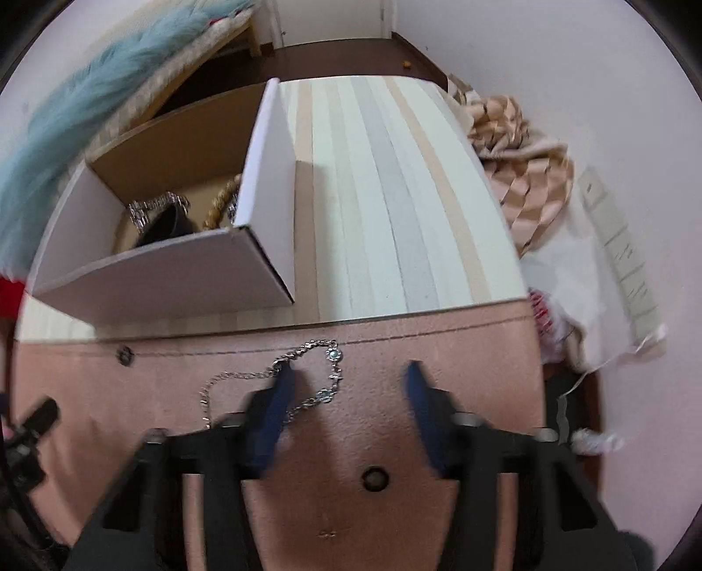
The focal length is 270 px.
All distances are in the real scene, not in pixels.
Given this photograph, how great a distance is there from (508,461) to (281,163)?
0.526ft

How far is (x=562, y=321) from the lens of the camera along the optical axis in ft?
1.25

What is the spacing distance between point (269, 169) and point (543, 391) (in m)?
0.18

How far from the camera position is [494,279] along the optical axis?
5.60 inches

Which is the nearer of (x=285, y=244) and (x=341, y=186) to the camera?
(x=285, y=244)

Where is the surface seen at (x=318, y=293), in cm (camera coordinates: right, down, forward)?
(-1.6, -0.3, 14.3)

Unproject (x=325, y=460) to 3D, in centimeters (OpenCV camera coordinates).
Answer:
(-1.1, 7.7, 11.2)

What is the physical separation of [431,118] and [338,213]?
0.479 ft

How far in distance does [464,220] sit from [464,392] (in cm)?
10.5

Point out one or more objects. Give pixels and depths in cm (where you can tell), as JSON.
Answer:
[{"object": "power strip", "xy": [623, 255]}, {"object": "silver chain bracelet", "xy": [307, 374]}, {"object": "dark ring", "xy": [374, 478]}, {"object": "checked cloth", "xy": [522, 167], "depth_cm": 47.0}, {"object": "pink mat", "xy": [395, 352], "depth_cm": 13.0}, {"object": "tiny stud", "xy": [327, 535]}]

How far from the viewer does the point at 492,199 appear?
16.5 centimetres

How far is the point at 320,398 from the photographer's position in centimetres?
12.3

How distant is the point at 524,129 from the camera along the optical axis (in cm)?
52.4

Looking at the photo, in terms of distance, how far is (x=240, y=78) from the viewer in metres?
1.17

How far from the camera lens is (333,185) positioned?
0.17m

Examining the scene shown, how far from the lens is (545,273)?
0.43m

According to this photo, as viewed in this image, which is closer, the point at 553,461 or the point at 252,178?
the point at 553,461

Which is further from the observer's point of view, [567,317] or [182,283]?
[567,317]
